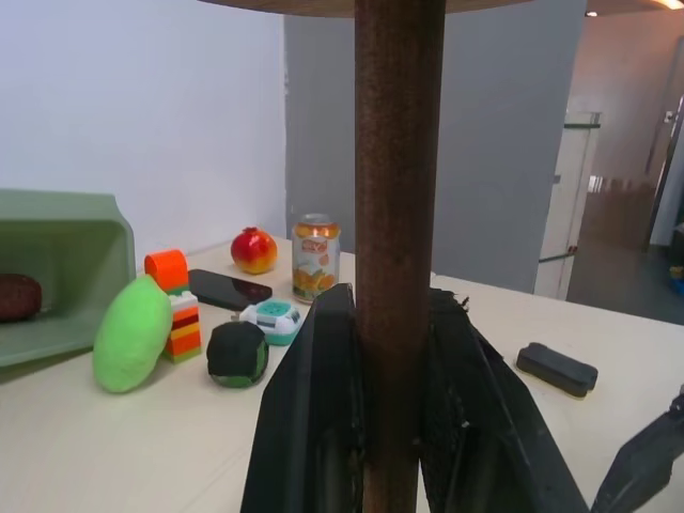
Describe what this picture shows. A black gripper holds a brown rod upright over a pale table scattered with objects, including a drink can, a toy-like red and yellow fruit, colourful blocks and a green bin.
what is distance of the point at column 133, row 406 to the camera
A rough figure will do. 14 in
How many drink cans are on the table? There is one drink can on the table.
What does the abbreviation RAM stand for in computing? Random access memory
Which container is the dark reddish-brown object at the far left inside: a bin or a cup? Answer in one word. Bin
